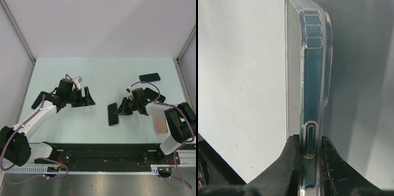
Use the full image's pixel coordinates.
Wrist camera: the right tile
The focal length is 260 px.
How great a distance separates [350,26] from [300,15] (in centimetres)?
4.6

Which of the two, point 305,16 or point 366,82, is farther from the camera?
point 366,82

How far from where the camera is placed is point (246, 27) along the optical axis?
221mm

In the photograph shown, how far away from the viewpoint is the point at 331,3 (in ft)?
0.477

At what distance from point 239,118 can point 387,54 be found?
0.203 metres

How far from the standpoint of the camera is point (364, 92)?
0.482ft

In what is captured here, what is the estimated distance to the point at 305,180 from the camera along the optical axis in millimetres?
131

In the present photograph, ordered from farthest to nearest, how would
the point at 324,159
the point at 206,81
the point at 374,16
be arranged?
1. the point at 206,81
2. the point at 374,16
3. the point at 324,159

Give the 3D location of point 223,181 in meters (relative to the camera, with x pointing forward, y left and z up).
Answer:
(0.407, 0.114, -0.133)

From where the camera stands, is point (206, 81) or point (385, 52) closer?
point (385, 52)

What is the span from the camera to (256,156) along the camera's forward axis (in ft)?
0.954

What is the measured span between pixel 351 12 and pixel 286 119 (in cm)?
10.7

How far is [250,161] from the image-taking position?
30.7 centimetres

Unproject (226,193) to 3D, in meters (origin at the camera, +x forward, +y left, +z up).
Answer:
(0.034, 0.009, -0.013)

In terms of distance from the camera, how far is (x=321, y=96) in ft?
0.368

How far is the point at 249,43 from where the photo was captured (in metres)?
0.224

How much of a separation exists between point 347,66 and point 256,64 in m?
0.100
